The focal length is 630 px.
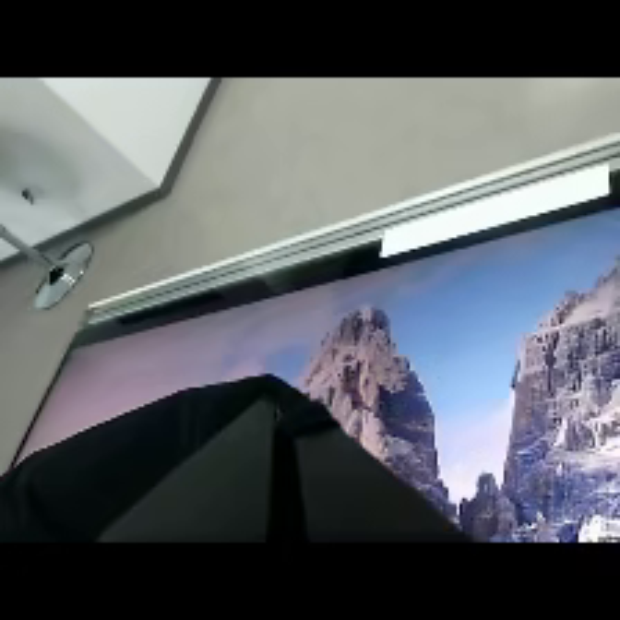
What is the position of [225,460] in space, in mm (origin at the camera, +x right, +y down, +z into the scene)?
(-9, 23, 123)

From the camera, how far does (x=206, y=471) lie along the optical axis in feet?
0.390

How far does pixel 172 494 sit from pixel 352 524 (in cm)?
3.2

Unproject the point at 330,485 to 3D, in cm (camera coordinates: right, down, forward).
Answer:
(1.1, 2.5, 11.3)

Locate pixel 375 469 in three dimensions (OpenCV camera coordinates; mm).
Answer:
(20, 24, 119)

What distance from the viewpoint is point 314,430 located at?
5.54 inches

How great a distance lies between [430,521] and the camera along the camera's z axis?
0.101 m

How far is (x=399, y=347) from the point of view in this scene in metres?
0.706

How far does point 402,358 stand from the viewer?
0.693 metres

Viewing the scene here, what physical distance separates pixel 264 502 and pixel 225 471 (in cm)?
1.3

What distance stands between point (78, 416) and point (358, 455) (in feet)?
3.317

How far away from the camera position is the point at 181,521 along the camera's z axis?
0.328ft

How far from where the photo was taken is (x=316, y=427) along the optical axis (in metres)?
0.142

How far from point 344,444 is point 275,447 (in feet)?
0.048

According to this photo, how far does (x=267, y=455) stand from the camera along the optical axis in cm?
12.8

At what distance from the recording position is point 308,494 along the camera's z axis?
0.363ft
